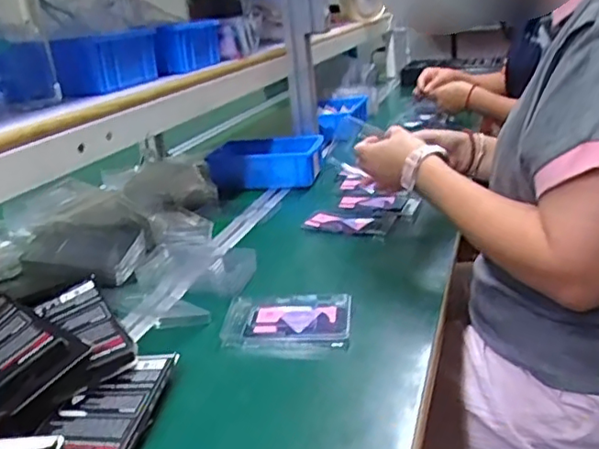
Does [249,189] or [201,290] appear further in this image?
[249,189]

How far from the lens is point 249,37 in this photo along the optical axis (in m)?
0.97

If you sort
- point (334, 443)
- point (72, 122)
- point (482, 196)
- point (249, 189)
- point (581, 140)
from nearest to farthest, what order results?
point (334, 443), point (581, 140), point (72, 122), point (482, 196), point (249, 189)

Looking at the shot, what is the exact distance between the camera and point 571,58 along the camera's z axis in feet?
1.71

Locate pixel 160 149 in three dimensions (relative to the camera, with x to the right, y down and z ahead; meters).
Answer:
(-0.293, -0.158, 1.260)

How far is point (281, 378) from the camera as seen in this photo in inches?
20.58

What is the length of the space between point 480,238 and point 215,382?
11.95 inches

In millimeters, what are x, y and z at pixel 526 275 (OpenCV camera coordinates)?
(220, 49, 574)

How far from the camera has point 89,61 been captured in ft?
2.08

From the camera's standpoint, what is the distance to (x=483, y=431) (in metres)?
0.68

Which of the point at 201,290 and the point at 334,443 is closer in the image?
the point at 334,443

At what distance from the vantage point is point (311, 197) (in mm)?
985

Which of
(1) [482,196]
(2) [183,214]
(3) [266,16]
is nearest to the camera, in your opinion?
(1) [482,196]

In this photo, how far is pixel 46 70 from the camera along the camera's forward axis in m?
0.61

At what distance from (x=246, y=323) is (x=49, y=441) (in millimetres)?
243

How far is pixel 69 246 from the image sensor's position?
0.72 m

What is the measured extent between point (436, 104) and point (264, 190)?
0.62 meters

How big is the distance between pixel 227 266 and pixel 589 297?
0.38 metres

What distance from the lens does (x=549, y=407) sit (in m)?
0.65

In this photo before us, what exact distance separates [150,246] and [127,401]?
12.07 inches

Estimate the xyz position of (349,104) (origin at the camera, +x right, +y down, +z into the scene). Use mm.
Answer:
(119, -283, 1406)

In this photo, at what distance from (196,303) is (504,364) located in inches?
14.05

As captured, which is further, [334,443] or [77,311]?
[77,311]
